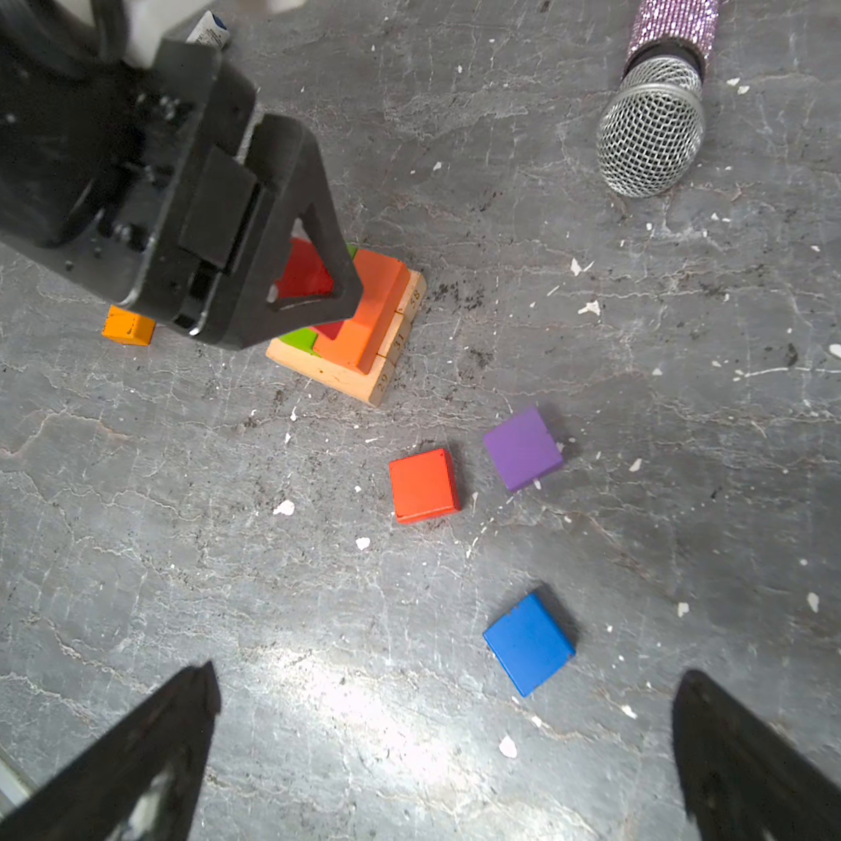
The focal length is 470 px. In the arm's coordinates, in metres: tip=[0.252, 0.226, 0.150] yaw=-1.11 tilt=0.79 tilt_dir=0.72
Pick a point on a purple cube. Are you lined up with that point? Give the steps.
Purple cube: at (521, 445)
Spot straight below the gripper: (510, 623)
Offset right in the picture: about 0.009 m
Offset up in the picture: about 0.075 m
Picture right, in the arm's axes = (cos(yaw), sin(yaw)) = (cos(-1.11), sin(-1.11)) = (0.445, -0.896)
Picture up, in the arm's axes = (-sin(yaw), cos(yaw)) = (0.896, 0.445)
Move = offset right * picture right + offset up * picture up = 0.009 * (0.445, -0.896) + 0.075 * (0.896, 0.445) = (0.071, 0.025) m
Target = tip + move = (0.252, 0.226) + (0.071, 0.025) = (0.323, 0.251) m
Length of the move = sqrt(0.071^2 + 0.025^2) = 0.075 m
Lined up (within 0.02 m)? 0.075 >= 0.02, so no
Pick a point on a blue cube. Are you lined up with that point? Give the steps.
Blue cube: at (530, 646)
Spot straight below the gripper: (510, 623)
Offset right in the picture: about 0.008 m
Offset up in the picture: about -0.008 m
Picture right, in the arm's axes = (cos(yaw), sin(yaw)) = (cos(-1.11), sin(-1.11)) = (0.445, -0.896)
Picture up, in the arm's axes = (-sin(yaw), cos(yaw)) = (0.896, 0.445)
Move = offset right * picture right + offset up * picture up = 0.008 * (0.445, -0.896) + (-0.008) * (0.896, 0.445) = (-0.004, -0.011) m
Target = tip + move = (0.252, 0.226) + (-0.004, -0.011) = (0.248, 0.215) m
Length of the move = sqrt((-0.004)^2 + (-0.011)^2) = 0.012 m
Lined up (within 0.02 m)? 0.012 < 0.02, so yes
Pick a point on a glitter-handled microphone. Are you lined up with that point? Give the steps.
Glitter-handled microphone: at (652, 127)
Spot straight below the gripper: (510, 623)
Offset right in the picture: about 0.079 m
Offset up in the picture: about 0.202 m
Picture right, in the arm's axes = (cos(yaw), sin(yaw)) = (cos(-1.11), sin(-1.11)) = (0.445, -0.896)
Picture up, in the arm's axes = (-sin(yaw), cos(yaw)) = (0.896, 0.445)
Move = offset right * picture right + offset up * picture up = 0.079 * (0.445, -0.896) + 0.202 * (0.896, 0.445) = (0.216, 0.019) m
Target = tip + move = (0.252, 0.226) + (0.216, 0.019) = (0.468, 0.245) m
Length of the move = sqrt(0.216^2 + 0.019^2) = 0.217 m
Lined up (within 0.02 m)? 0.217 >= 0.02, so no
